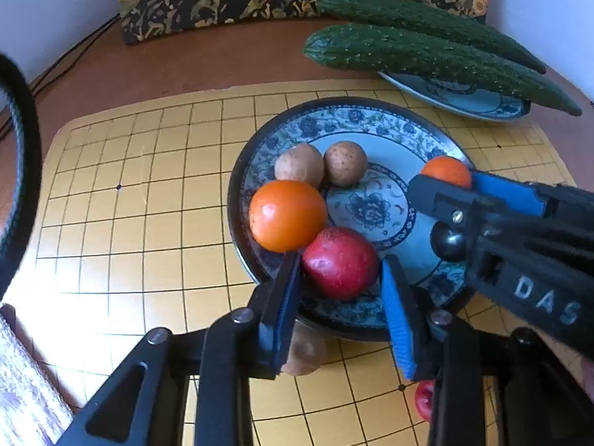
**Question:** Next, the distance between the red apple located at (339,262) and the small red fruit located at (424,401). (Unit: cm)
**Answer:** About 7.4 cm.

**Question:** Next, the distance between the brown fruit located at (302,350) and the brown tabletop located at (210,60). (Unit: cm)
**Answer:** About 24.3 cm.

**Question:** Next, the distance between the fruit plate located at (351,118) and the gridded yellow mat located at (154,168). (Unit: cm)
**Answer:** About 13.5 cm.

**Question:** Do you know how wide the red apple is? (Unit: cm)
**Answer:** It measures about 3.0 cm.

